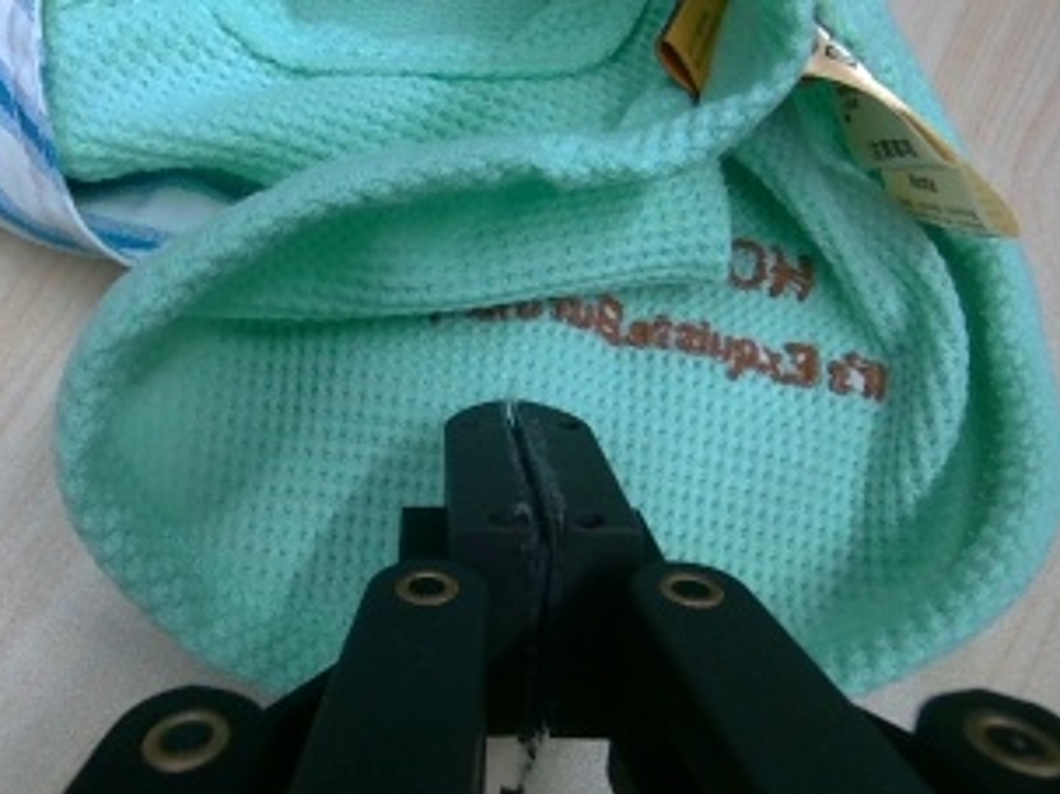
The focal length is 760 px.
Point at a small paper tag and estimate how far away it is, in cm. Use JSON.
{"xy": [935, 183], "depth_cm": 9.5}
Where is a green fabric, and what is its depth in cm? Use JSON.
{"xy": [785, 341], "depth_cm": 12.0}
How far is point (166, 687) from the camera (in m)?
0.095
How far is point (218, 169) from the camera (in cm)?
10.0
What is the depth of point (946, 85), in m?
0.144
